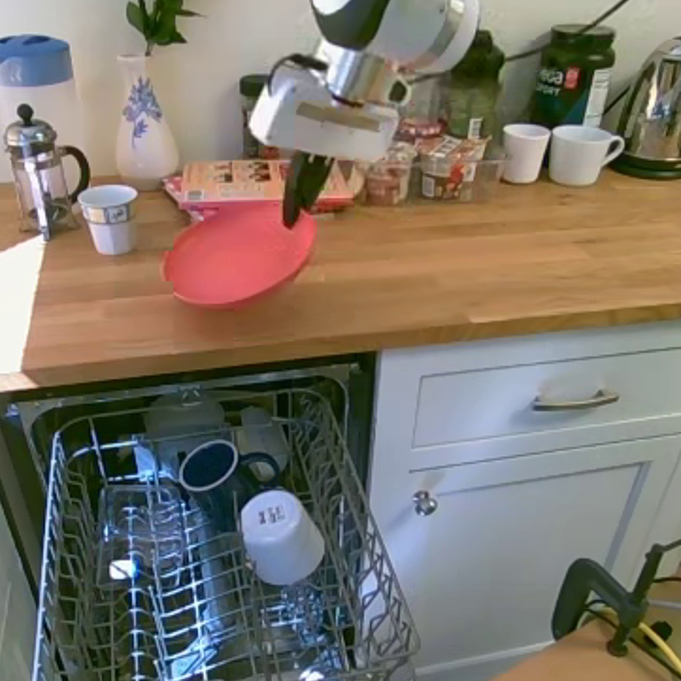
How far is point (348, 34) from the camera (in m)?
0.71
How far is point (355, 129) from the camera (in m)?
0.91
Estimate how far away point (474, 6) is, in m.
0.75
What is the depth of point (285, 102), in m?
0.82
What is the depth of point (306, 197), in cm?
93.8
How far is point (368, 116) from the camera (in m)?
0.90
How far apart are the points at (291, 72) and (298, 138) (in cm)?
7.1
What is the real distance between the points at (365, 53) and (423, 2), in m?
0.07
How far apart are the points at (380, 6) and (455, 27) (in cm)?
9.9
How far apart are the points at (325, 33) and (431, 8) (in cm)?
10.3
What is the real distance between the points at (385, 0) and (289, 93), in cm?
16.5
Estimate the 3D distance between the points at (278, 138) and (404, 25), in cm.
19.0
